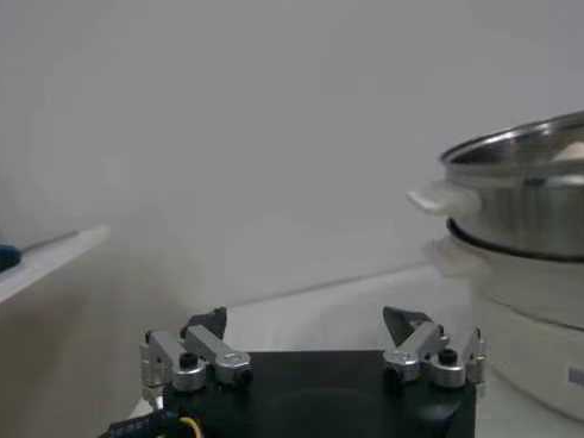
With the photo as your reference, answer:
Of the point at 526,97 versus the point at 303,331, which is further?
the point at 526,97

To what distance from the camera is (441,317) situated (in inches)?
20.22

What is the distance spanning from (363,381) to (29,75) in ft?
2.38

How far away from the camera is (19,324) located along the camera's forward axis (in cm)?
73.2

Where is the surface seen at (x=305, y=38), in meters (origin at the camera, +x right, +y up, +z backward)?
(0.020, 0.282, -0.613)

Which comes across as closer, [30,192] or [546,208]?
[546,208]

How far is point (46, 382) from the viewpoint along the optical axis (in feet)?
2.49

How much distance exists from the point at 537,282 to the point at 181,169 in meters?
0.54

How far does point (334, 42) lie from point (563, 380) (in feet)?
1.73

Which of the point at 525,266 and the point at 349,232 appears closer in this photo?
the point at 525,266

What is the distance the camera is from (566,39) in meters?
0.60

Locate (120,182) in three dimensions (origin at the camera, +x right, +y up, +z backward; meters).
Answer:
(-0.295, 0.062, -0.667)

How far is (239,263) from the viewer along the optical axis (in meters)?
0.70

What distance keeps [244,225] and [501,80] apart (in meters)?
0.48

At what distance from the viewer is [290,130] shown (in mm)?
643

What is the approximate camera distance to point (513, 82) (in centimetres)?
62.0

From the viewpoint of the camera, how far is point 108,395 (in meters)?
0.76

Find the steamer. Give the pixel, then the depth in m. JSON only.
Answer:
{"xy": [567, 202], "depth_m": 0.265}
